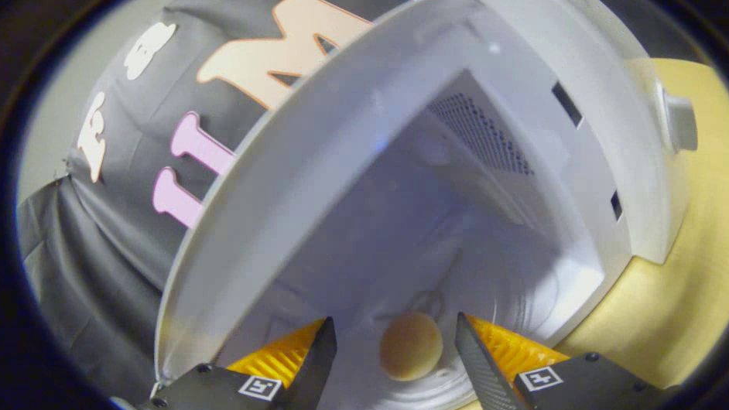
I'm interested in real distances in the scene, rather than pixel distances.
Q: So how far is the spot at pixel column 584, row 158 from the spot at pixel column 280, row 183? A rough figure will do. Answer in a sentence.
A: I get 13 centimetres.
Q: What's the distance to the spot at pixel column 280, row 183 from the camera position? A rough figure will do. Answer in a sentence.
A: It's about 7 centimetres away.
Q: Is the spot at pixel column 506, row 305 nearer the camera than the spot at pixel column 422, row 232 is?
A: yes
